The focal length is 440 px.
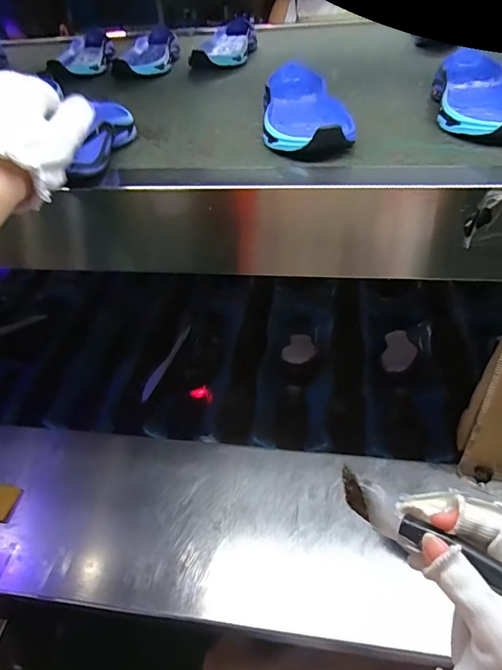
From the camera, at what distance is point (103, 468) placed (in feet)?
2.25

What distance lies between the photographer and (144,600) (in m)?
0.54

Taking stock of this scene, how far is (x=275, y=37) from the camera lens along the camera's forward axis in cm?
84.7

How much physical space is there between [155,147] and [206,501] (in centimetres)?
46.8

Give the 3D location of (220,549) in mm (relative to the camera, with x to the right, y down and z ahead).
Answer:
(-40, 282, 578)

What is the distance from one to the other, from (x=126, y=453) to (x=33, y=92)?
527 mm

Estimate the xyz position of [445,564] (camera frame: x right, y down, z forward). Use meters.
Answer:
(0.121, 0.143, 0.273)

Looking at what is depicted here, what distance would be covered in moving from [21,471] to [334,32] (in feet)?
3.13

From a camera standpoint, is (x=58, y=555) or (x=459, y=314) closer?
(x=58, y=555)

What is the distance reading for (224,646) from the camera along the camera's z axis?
2.453 ft

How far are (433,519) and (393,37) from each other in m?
0.83

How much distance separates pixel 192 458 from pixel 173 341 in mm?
280

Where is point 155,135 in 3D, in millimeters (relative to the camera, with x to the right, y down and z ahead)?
(-114, -236, 522)

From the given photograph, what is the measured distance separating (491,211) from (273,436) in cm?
52.5

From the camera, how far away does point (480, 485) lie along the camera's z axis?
620 mm

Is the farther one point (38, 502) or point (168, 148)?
point (38, 502)

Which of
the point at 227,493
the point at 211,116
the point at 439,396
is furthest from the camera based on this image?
the point at 439,396

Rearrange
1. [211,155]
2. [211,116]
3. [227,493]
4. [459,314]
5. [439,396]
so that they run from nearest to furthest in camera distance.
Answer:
[211,155] → [211,116] → [227,493] → [439,396] → [459,314]

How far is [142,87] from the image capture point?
0.70 metres

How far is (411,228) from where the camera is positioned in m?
0.63

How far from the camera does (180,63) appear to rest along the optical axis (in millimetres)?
774

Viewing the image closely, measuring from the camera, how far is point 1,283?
1069mm
